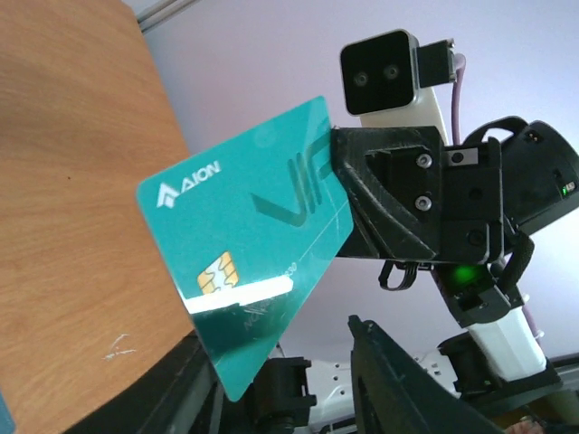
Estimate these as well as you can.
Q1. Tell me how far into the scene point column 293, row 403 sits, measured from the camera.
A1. About 42.4 centimeters

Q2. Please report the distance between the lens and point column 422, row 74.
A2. About 19.8 centimeters

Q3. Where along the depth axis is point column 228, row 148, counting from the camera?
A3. About 8.0 centimeters

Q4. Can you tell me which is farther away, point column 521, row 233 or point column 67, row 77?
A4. Point column 67, row 77

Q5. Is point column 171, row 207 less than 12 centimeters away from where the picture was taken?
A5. Yes

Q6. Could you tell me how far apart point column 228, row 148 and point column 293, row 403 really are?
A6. About 42.2 centimeters

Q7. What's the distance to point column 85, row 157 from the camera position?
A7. About 46.3 centimeters

